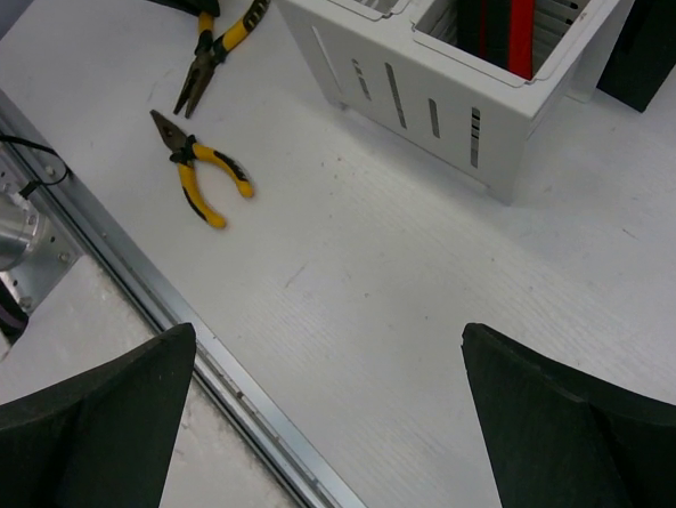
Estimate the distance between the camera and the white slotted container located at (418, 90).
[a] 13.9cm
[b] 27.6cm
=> [b] 27.6cm
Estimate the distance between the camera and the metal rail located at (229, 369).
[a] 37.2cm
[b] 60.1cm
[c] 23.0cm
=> [a] 37.2cm
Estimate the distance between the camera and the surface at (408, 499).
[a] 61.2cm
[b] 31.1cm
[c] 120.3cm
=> [b] 31.1cm
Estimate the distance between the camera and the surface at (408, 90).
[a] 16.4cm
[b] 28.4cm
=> [b] 28.4cm
